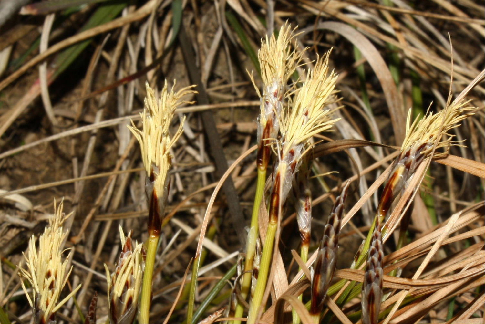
[request] distance camera the flowering spike at (327, 255)
[reply] Approx. 83 mm
[request] What's the distance from my viewpoint to the reddish-brown scale at (274, 201)?
[reply] Approx. 88 mm
[request] closer one? the spot at (312, 97) / the spot at (482, 209)
[reply] The spot at (312, 97)
